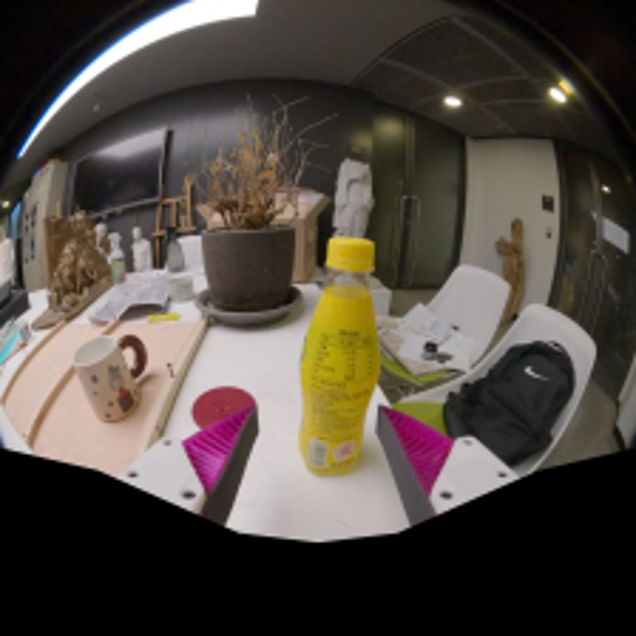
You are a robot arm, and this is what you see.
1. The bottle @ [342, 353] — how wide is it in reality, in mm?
54
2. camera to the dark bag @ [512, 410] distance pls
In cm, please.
45.9
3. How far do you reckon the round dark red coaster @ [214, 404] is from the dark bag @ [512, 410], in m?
0.679
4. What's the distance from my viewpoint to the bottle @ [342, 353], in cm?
16.2
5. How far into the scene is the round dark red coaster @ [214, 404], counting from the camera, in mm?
304
